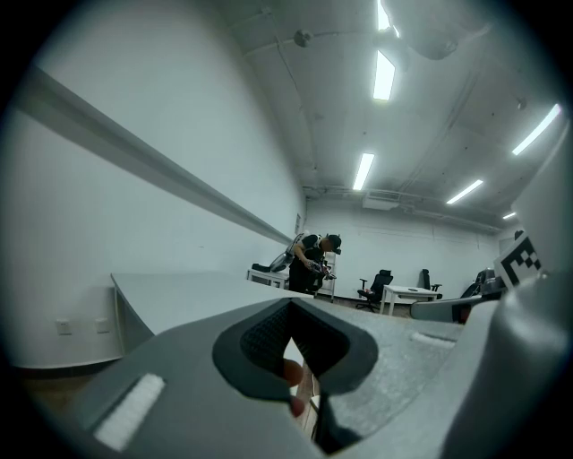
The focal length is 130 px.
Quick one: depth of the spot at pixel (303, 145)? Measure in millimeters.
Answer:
about 2270 millimeters
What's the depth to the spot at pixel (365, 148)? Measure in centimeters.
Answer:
about 217.2 centimeters
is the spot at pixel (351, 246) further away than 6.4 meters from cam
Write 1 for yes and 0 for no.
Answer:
0
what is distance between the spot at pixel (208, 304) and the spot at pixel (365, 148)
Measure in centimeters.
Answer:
about 317.1 centimeters
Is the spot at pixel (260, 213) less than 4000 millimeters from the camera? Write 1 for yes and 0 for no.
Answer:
1
